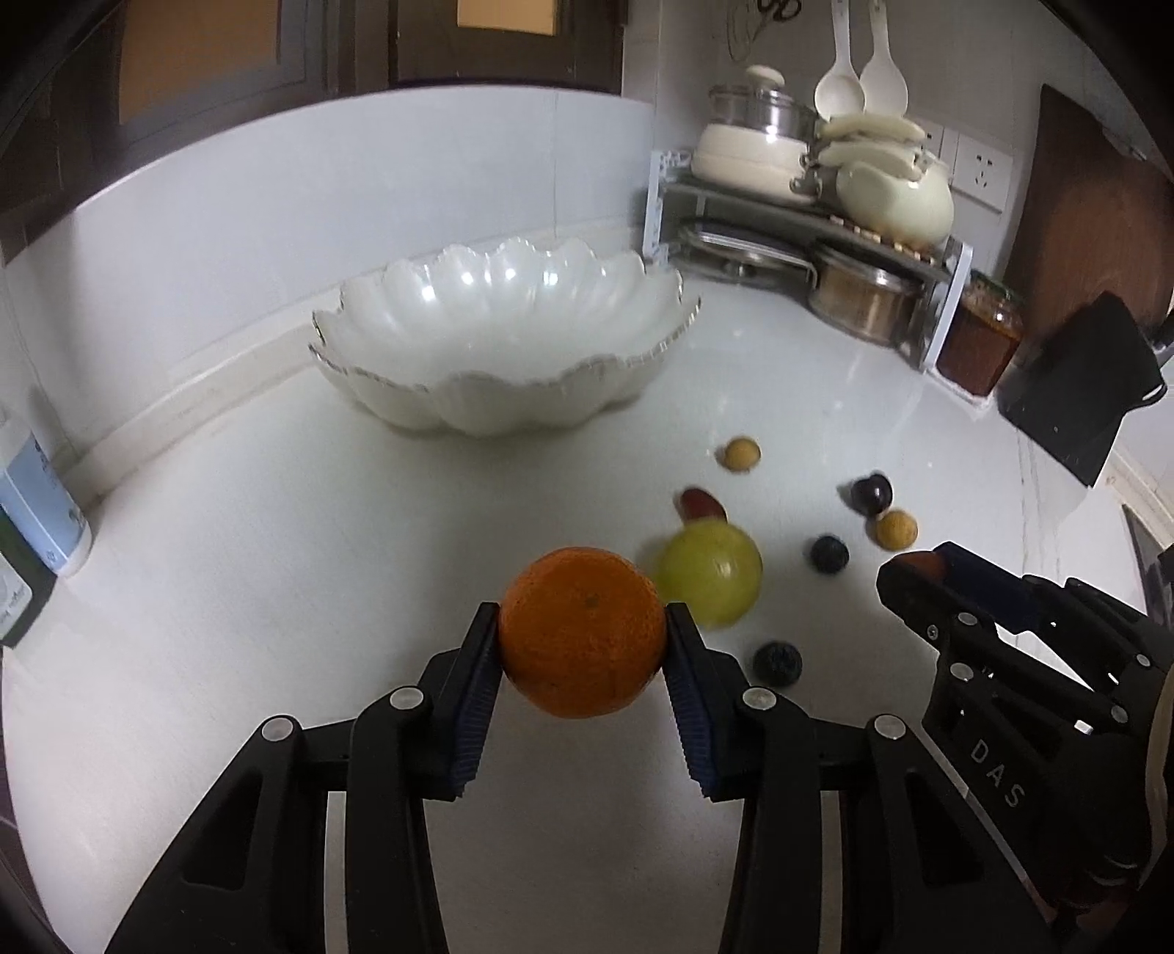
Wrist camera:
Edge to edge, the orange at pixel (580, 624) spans 3.9 centimeters.
